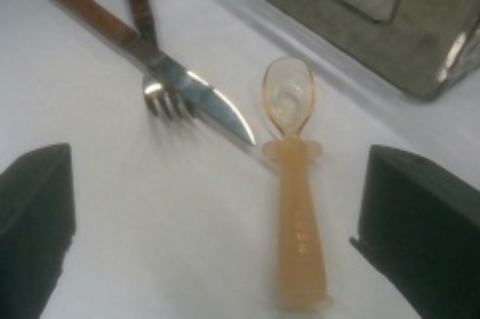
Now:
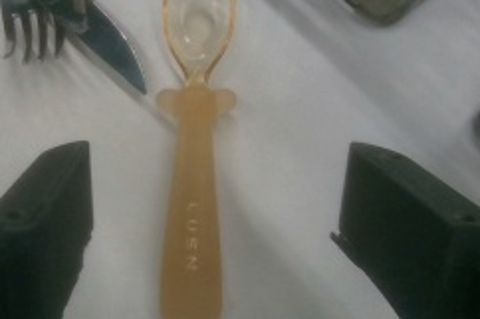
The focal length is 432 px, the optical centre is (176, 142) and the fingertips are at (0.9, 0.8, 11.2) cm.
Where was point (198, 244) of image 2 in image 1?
[305, 236]
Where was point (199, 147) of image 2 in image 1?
[298, 178]
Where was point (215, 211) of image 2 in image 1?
[315, 218]
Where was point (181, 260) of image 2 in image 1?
[294, 248]
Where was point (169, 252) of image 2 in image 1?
[283, 245]
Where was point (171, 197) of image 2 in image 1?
[280, 214]
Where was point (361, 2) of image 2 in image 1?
[407, 87]
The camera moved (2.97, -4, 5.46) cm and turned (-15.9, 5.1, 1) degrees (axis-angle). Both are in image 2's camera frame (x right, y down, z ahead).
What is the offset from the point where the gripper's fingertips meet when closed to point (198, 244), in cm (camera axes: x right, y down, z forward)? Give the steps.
In image 1: (305, 236)
Lens distortion: small
Corrected for the turn = (305, 236) rotated by (15.9, -5.1, -1) degrees = (262, 112)
Parallax in y = 112 - 244 = -132 px
Pixels from centre = 112 - 142 = -30 px
Depth = (focal length * move down - pixels from centre * move ahead) / parallax = (432 * (-4) - (-30) * 5.46) / (-132) = (-1728 - (-163.8)) / (-132) = -1564.2 / (-132) = 11.8 cm
Right of the camera = (x - centre x) * depth / focal length = (198 - 176) * 11.8 / 432 = 0.6 cm
Down from the camera = (y - centre y) * depth / focal length = (244 - 142) * 11.8 / 432 = 2.8 cm
Offset = (right, down, depth) - fingertips = (0.6, 2.8, 11.8) - (0.9, 0.8, 11.2) = (-0.3, 2.0, 0.6) cm
Between the fingers? no
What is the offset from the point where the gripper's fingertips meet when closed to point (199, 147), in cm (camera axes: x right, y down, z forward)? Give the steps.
In image 1: (298, 178)
Lens distortion: small
Corrected for the turn = (298, 178) rotated by (15.9, -5.1, -1) degrees = (258, 56)
Parallax in y = 56 - 147 = -91 px
Pixels from centre = 56 - 142 = -86 px
Depth = (focal length * move down - pixels from centre * move ahead) / parallax = (432 * (-4) - (-86) * 5.46) / (-91) = (-1728 - (-469.56)) / (-91) = -1258.44 / (-91) = 13.8 cm
Right of the camera = (x - centre x) * depth / focal length = (199 - 176) * 13.8 / 432 = 0.7 cm
Down from the camera = (y - centre y) * depth / focal length = (147 - 142) * 13.8 / 432 = 0.2 cm
Offset = (right, down, depth) - fingertips = (0.7, 0.2, 13.8) - (0.9, 0.8, 11.2) = (-0.2, -0.6, 2.6) cm
Between the fingers? no
